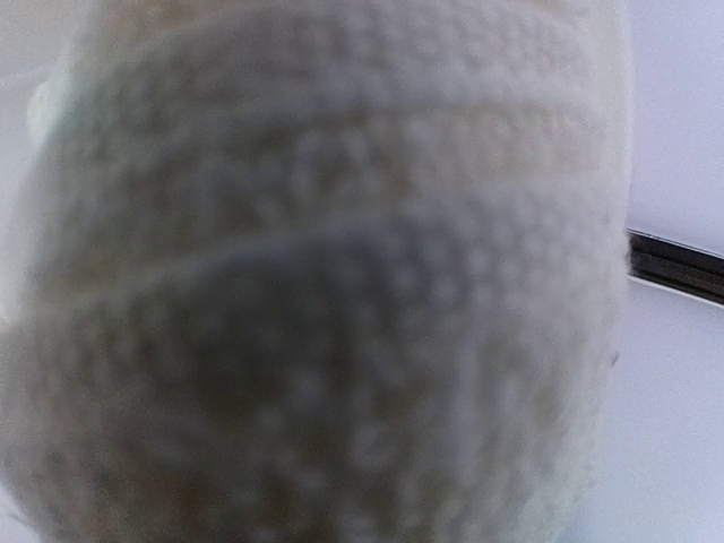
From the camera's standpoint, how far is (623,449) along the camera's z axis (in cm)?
24.6

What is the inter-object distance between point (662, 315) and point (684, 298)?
3.1 cm

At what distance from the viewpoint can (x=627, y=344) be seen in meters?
0.284

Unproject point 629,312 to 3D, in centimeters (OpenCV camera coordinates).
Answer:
(25.8, 3.8, 29.5)

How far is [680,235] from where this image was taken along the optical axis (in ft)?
0.847

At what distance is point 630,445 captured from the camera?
244mm

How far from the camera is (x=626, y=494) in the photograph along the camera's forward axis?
0.228 meters

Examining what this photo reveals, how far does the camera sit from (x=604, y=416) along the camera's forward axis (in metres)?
0.267

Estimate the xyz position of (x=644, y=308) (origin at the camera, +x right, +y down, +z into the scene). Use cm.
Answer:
(27.1, 3.3, 28.8)

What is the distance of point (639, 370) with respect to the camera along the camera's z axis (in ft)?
0.878

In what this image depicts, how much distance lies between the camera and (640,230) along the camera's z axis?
0.947ft

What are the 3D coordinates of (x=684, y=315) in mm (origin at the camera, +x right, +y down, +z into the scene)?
(306, 39, 263)

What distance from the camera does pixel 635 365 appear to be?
10.69 inches
